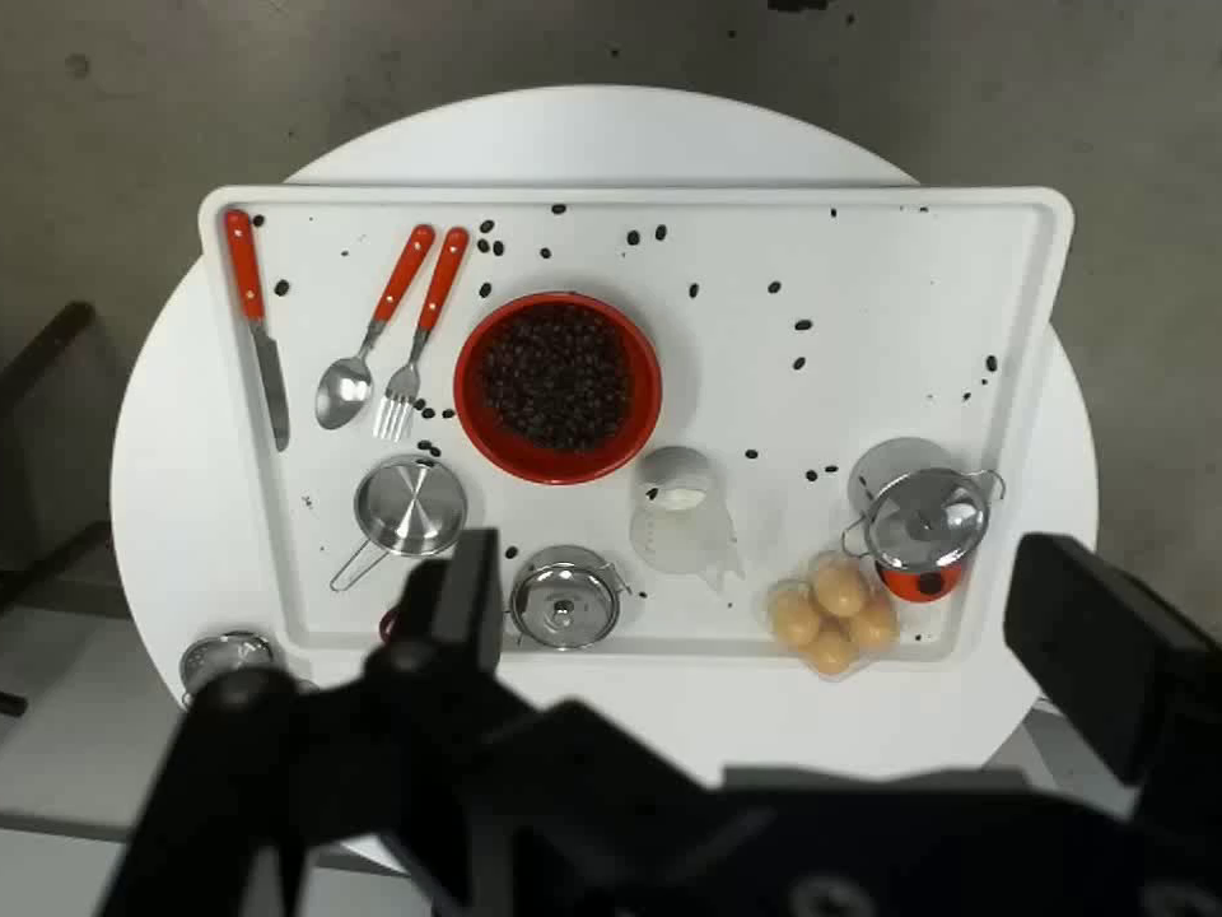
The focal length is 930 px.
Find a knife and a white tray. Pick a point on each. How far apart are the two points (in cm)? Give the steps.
Knife: at (273, 381), depth: about 80.1 cm
White tray: at (638, 203), depth: about 70.6 cm
Offset in the image plane: about 33.2 cm
Depth offset = 80.1 - 70.6 = 9.5 cm
Straight-line distance = sqrt(offset in the image plane^2 + depth offset^2) = sqrt(33.2^2 + 9.5^2) = 34.5 cm
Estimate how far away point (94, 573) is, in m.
1.894
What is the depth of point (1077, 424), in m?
0.782
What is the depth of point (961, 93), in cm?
148.5
